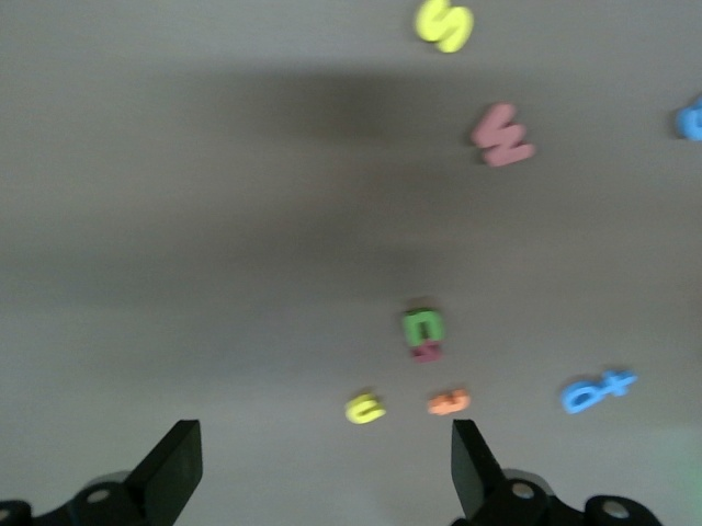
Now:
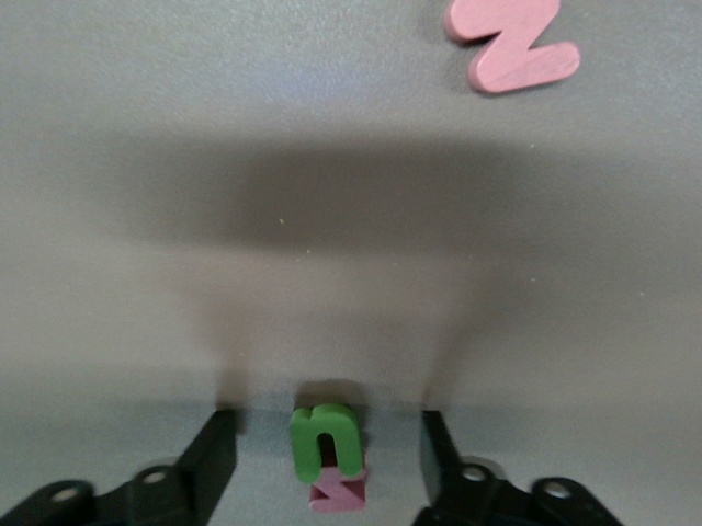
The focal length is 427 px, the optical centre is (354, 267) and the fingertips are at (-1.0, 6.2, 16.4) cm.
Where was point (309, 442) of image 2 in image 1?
[413, 326]
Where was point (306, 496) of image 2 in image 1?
[411, 355]
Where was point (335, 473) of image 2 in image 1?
[427, 341]
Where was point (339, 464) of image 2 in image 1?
[429, 336]
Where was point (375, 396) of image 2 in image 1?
[444, 301]
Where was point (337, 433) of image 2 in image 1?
[428, 322]
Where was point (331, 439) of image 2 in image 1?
[422, 325]
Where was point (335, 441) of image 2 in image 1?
[427, 326]
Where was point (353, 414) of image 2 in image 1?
[435, 312]
